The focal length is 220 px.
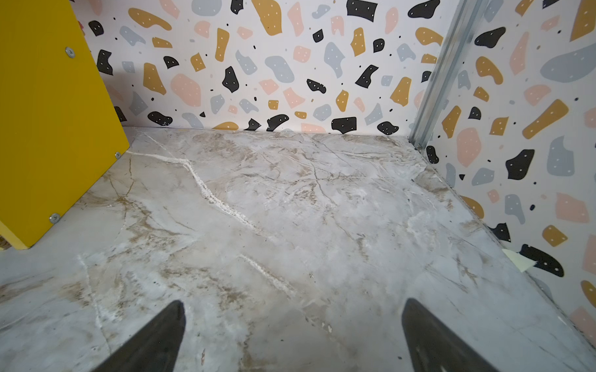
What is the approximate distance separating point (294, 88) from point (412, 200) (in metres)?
0.298

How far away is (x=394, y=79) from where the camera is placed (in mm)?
447

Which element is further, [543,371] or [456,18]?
[456,18]

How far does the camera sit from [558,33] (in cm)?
27.1

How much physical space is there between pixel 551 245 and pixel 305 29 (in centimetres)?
45.7

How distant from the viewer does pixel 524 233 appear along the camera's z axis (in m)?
0.302

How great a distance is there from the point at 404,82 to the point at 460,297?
38.4 cm

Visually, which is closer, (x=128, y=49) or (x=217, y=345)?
(x=217, y=345)

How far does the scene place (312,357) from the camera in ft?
0.551

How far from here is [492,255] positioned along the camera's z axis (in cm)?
25.3

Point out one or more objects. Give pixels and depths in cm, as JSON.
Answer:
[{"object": "yellow shelf side panel", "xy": [35, 109], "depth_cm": 22.3}, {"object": "metal corner post", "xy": [441, 64], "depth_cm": 41.7}]

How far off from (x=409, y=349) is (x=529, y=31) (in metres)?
0.425

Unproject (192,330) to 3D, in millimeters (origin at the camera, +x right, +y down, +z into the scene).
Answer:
(-84, 108, 176)

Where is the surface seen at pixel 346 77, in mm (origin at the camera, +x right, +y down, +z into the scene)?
(96, -203, 441)

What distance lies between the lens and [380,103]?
1.553ft

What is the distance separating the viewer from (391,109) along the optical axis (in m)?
0.480

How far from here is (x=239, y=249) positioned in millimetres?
237
